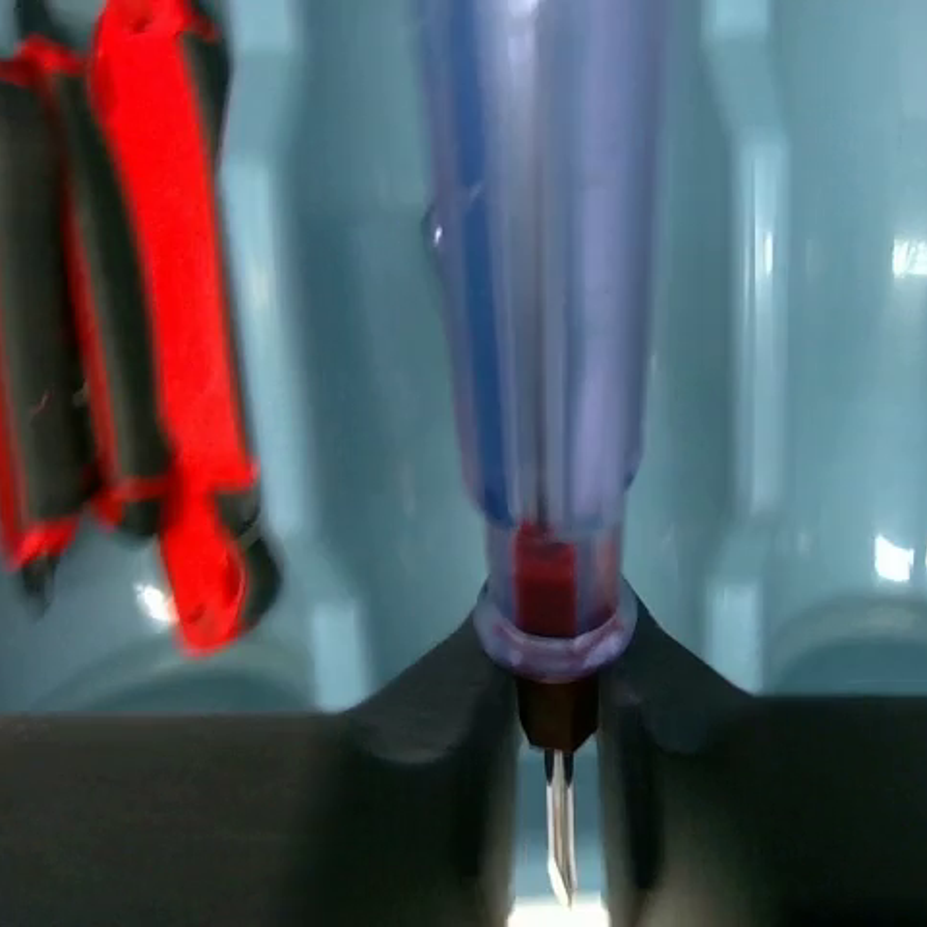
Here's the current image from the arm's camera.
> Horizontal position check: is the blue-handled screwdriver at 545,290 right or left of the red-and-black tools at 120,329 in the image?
right
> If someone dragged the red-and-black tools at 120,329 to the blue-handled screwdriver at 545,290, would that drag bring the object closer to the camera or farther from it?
closer
